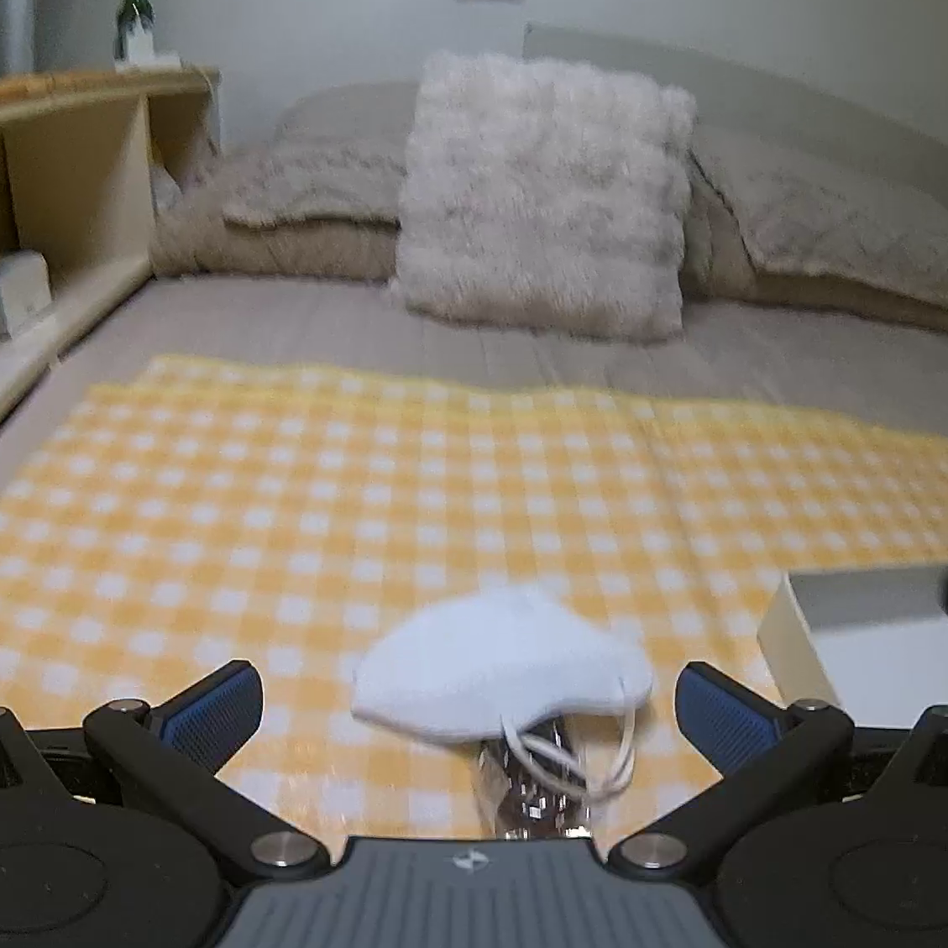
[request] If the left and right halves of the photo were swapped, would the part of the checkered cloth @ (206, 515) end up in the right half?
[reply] Yes
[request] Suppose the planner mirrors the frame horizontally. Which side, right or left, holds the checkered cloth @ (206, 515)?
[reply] Right
